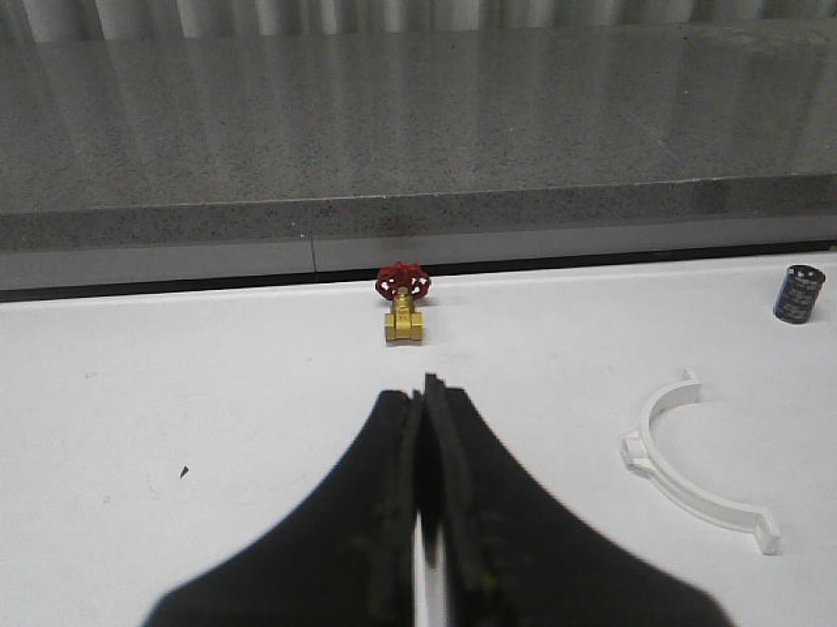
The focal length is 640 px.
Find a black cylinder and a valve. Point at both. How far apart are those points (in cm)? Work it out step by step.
Black cylinder: pixel (803, 280), depth ≈ 54.2 cm
Valve: pixel (402, 284), depth ≈ 59.5 cm
Difference in the image plane ≈ 33.8 cm
Depth difference = 59.5 − 54.2 = 5.3 cm
Distance = √(difference in the image plane² + depth difference²) = √(33.8² + 5.3²) = 34.2 cm
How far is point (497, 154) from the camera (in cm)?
66.0
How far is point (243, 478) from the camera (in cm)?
45.0
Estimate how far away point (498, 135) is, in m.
0.702
